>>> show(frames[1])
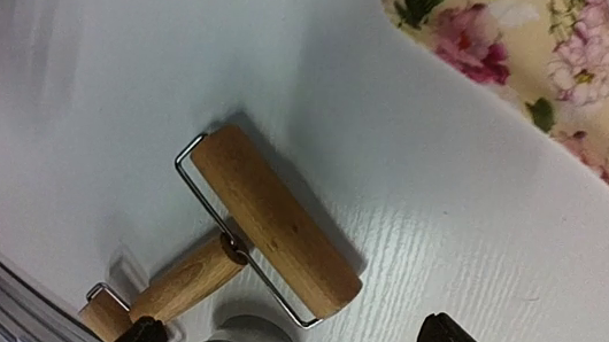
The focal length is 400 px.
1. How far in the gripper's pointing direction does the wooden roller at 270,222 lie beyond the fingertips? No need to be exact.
About 83 mm
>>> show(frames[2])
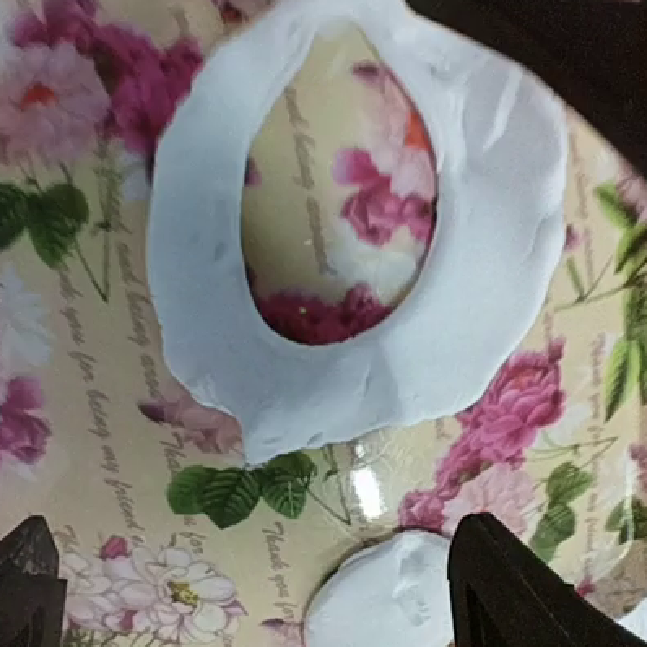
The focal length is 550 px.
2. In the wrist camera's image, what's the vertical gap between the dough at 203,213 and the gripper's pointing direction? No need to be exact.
45 mm up
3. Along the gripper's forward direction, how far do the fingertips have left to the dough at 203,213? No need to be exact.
About 54 mm
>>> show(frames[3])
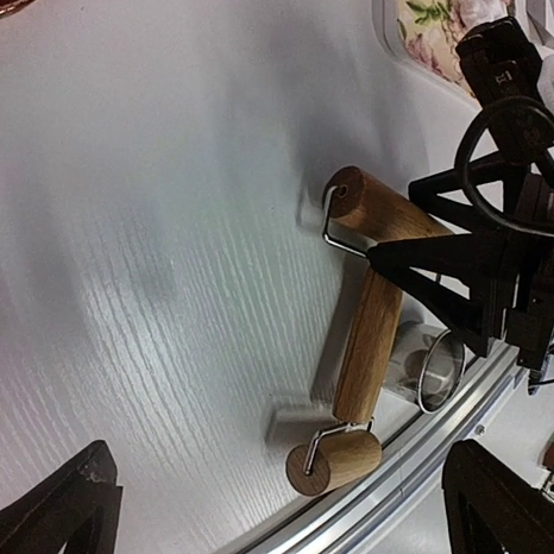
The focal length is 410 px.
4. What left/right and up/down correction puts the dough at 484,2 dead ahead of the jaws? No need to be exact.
155 mm to the right, then 165 mm up
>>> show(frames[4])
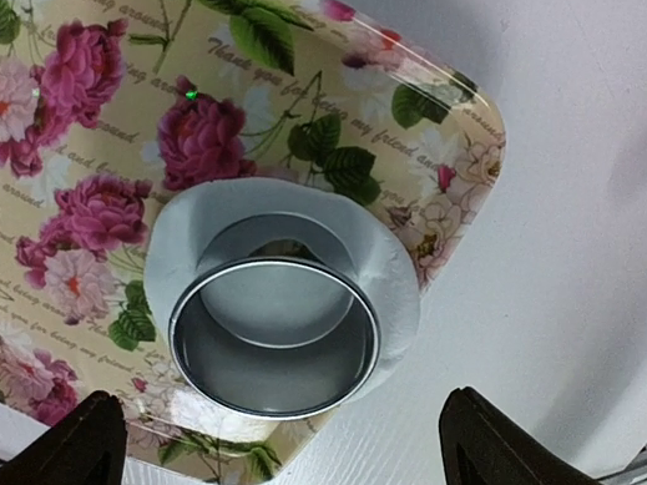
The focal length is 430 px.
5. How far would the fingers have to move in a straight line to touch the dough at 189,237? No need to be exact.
About 74 mm
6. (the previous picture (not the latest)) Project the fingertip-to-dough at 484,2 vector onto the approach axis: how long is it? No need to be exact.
About 251 mm
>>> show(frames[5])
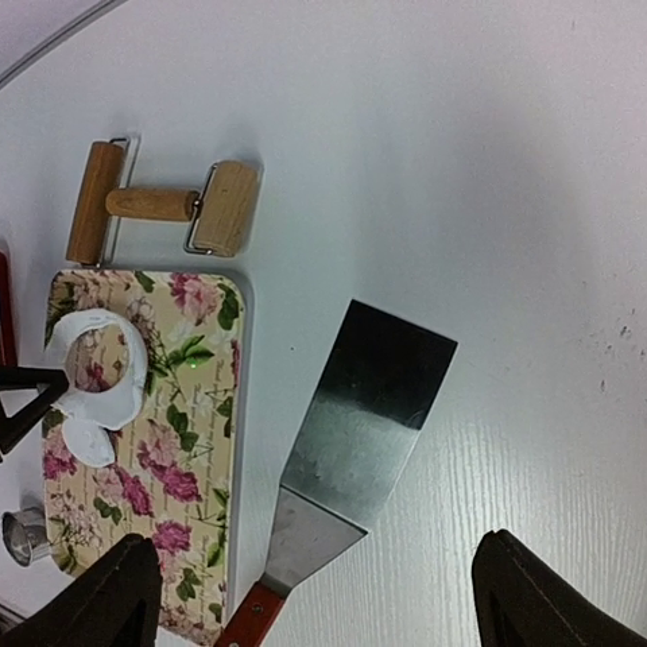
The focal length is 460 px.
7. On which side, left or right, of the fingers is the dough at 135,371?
Left
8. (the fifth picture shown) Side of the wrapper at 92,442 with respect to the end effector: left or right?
Left
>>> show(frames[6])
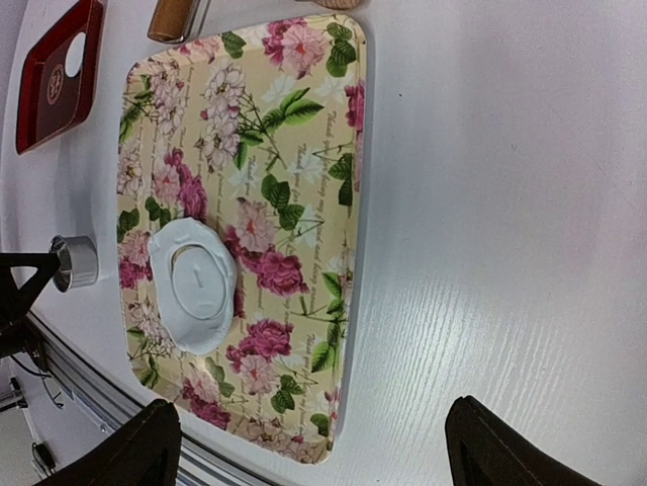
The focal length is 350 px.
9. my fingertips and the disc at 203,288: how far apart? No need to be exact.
About 167 mm
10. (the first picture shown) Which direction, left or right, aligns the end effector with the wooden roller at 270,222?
Left
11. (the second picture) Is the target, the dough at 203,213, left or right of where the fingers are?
Left
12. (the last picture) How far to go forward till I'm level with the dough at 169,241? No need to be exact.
About 166 mm
